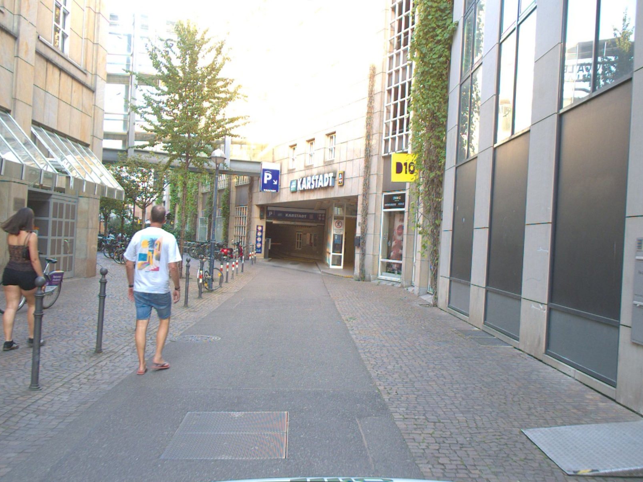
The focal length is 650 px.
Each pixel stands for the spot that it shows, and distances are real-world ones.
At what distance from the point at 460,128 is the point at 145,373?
439 inches

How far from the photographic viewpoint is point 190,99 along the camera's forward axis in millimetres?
22808

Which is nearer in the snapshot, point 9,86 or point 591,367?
point 591,367

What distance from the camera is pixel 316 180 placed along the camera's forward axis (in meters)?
30.2

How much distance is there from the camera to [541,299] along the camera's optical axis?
29.1ft

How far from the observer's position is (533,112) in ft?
31.2

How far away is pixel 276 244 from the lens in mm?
45703

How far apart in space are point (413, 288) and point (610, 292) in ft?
47.1

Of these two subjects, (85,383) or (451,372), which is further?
(451,372)

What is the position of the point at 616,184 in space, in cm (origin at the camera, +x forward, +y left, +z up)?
(686, -309, 56)

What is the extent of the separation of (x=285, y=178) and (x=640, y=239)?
94.5 feet

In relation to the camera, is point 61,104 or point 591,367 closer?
point 591,367

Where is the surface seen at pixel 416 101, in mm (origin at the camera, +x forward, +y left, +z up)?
(16223, -2379, 3327)

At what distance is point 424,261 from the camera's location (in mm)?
19071

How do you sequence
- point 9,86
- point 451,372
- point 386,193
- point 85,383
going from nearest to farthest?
point 85,383 → point 451,372 → point 9,86 → point 386,193

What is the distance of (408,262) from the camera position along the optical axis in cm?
2206

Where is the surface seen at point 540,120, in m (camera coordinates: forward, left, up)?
(9.20, -3.08, 1.62)

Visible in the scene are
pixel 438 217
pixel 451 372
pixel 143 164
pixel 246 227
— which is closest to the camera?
pixel 451 372

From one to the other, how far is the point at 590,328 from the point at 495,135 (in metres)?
4.95

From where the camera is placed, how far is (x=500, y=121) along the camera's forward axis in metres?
11.4

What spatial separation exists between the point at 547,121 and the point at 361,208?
56.1 feet

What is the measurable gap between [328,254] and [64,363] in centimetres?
2845

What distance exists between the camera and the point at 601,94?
730cm
